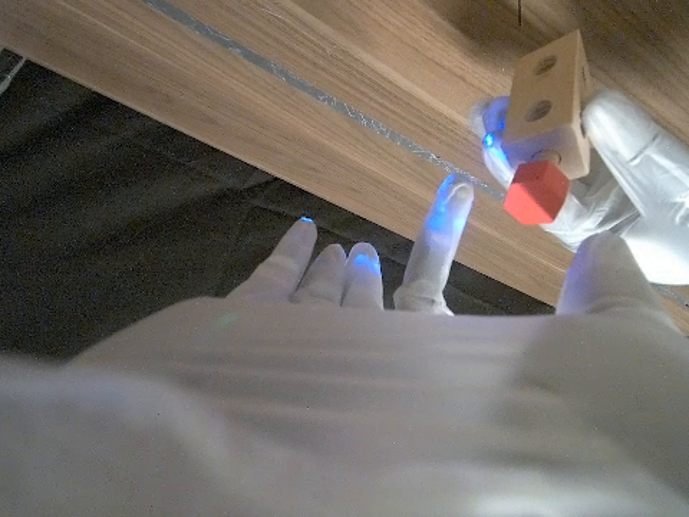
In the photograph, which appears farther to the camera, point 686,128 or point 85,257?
point 85,257

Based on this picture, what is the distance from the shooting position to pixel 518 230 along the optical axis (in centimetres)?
51.7

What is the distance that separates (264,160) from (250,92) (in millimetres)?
150

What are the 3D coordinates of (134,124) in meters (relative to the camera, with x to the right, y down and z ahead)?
(-0.333, -0.199, 0.572)

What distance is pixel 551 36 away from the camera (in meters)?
0.25

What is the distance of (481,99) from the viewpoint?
1.061 ft

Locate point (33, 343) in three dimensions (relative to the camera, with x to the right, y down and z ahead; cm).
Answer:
(-42.8, 11.2, 50.5)

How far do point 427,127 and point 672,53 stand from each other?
0.22m

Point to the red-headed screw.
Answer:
(537, 190)

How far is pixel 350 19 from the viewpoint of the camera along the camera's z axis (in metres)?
0.30

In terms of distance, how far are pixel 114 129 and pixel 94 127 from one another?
0.03 meters

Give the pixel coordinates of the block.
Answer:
(551,98)

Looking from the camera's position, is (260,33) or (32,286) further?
(32,286)

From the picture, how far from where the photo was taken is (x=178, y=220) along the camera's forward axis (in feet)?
1.89

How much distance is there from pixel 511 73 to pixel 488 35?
0.04 metres

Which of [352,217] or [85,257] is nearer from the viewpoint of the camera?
[85,257]

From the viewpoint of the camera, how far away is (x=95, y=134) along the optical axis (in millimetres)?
558

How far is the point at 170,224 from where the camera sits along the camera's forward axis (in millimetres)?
570

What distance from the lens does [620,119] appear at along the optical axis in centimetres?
11.5
